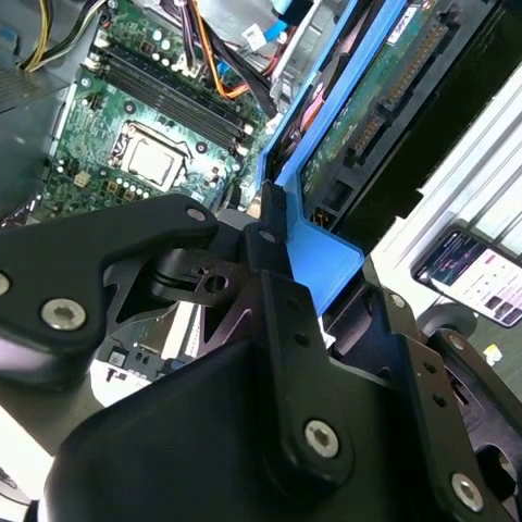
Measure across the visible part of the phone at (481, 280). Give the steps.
Actual size ≈ 7.6 cm
Opposite edges: (467, 306), (498, 251)
Size in the image = √((498 − 467)² + (306 − 251)²) = 63 px
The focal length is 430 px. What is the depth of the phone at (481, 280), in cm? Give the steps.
Distance from the camera = focal length × actual size ÷ size in the image = 430 × 7.6 ÷ 63 = 51.9 cm
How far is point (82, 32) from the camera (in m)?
0.368
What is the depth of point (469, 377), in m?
0.107
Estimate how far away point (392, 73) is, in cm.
11.7
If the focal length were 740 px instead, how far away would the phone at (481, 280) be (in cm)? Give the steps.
Distance from the camera = focal length × actual size ÷ size in the image = 740 × 7.6 ÷ 63 = 89.3 cm
